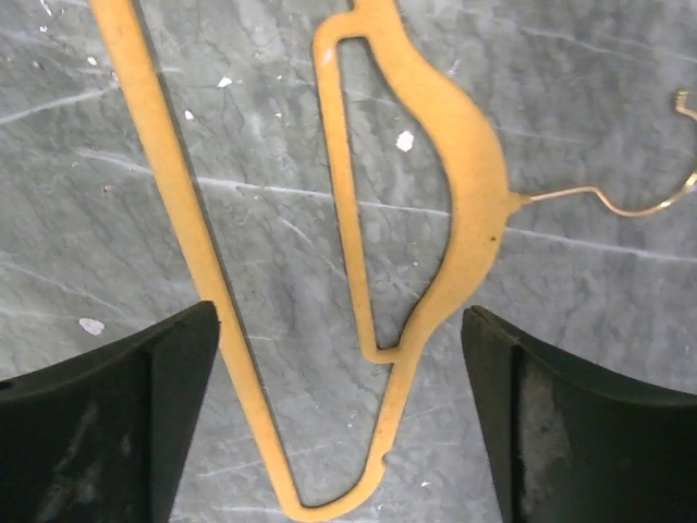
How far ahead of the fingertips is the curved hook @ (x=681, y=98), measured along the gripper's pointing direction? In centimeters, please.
Estimated 7.3 centimeters.

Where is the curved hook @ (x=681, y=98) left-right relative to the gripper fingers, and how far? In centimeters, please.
Estimate: 13.0 centimeters to the right.

